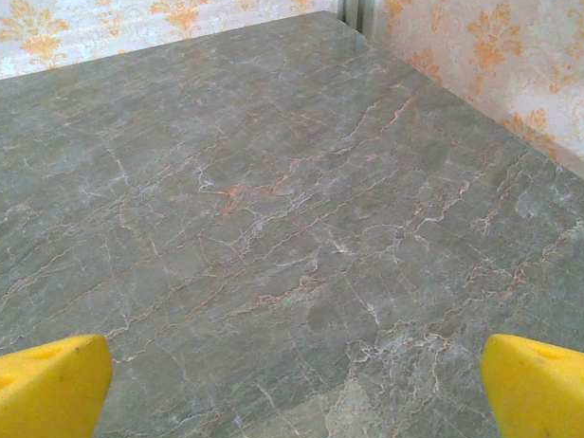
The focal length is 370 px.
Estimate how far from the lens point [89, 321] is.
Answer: 183mm.
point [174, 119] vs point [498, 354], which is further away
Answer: Point [174, 119].
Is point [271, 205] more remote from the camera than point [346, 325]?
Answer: Yep.
